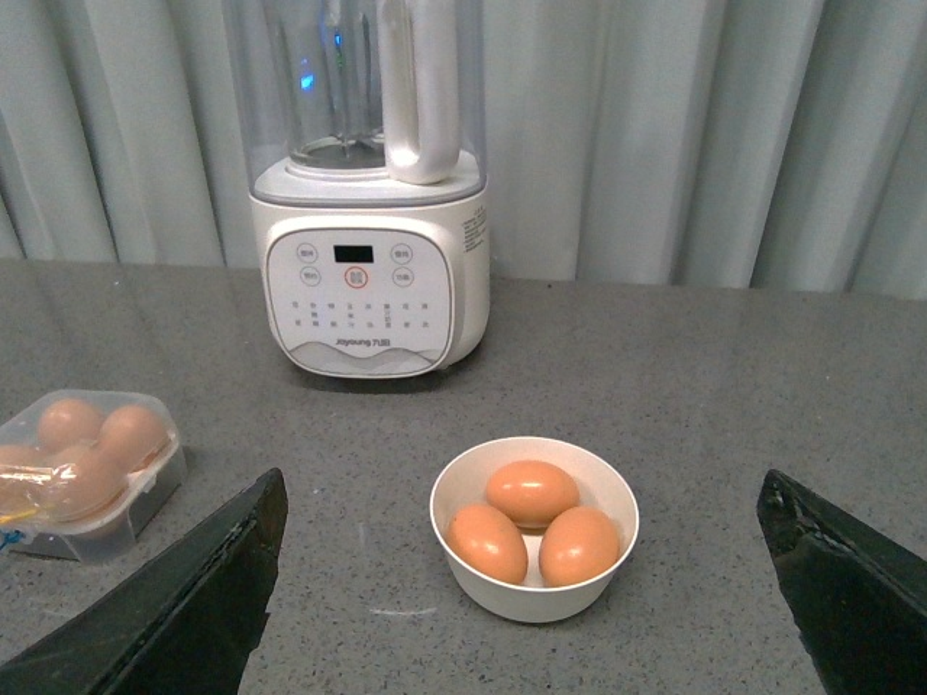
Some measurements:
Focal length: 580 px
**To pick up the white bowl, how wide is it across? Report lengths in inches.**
4.5

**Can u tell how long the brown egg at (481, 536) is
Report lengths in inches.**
1.9

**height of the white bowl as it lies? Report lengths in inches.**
1.7

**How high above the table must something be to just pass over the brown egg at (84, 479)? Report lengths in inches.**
2.3

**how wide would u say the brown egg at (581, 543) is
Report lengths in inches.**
1.8

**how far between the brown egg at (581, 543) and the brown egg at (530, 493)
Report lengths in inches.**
2.0

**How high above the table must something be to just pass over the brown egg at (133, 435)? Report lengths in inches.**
2.3

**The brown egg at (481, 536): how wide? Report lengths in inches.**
1.3

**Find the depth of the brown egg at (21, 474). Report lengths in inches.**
13.5

